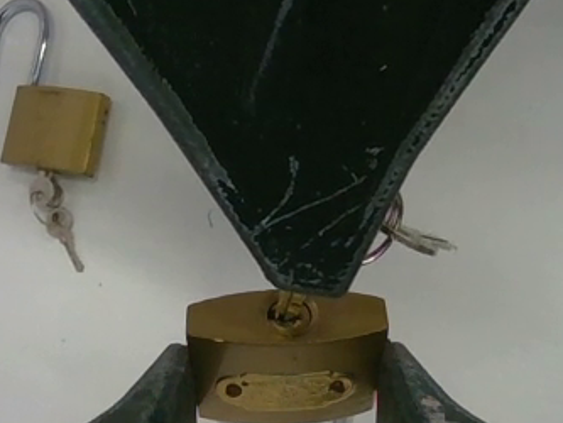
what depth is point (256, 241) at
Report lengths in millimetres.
From the lens, point (256, 241) is about 106 millimeters away.
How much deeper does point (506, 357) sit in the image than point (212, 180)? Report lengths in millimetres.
The difference in camera distance, point (506, 357) minus point (212, 180), is 239 millimeters.
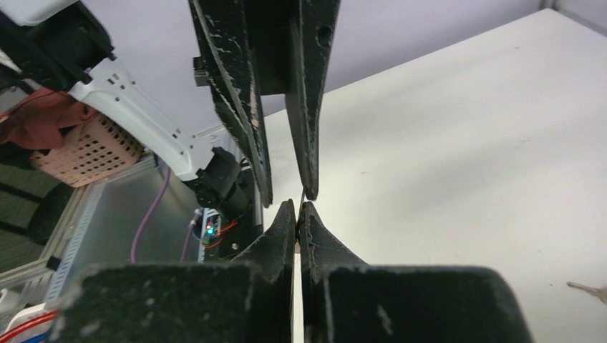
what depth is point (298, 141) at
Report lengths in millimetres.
From the lens, point (298, 141) is about 166 millimeters away.
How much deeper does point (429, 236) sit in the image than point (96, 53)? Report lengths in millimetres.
The difference in camera distance, point (429, 236) minus point (96, 53), is 61 millimeters.
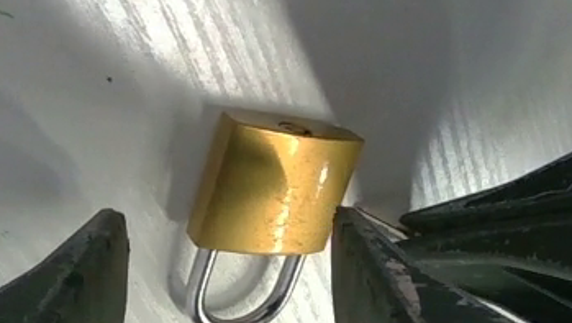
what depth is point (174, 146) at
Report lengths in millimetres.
From the lens, point (174, 146) is about 159 millimeters away.
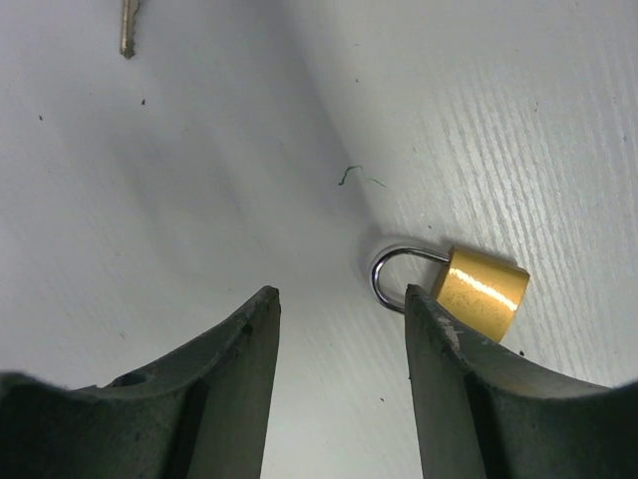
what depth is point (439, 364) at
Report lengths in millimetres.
From the lens, point (439, 364) is about 90 millimeters away.
